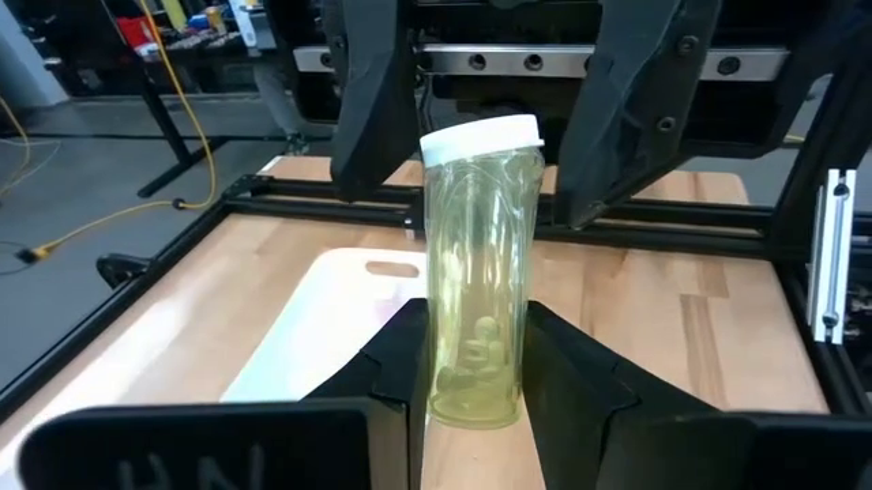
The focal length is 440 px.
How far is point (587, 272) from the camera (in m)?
0.497
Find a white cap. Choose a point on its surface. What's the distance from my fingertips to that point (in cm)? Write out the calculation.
Where the fingertips would meet: at (480, 326), depth ≈ 11.0 cm
White cap: at (504, 134), depth ≈ 9.4 cm
Ahead = object depth − fingertip depth = 9.4 − 11.0 = -1.6 cm
Right of the fingertips ≈ 0.4 cm
Down from the fingertips ≈ -4.4 cm
Straight-line distance = √(ahead² + right² + down²) = √((-1.6)² + 0.4² + (-4.4)²) = 4.7 cm
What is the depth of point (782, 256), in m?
0.464
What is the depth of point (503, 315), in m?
0.097
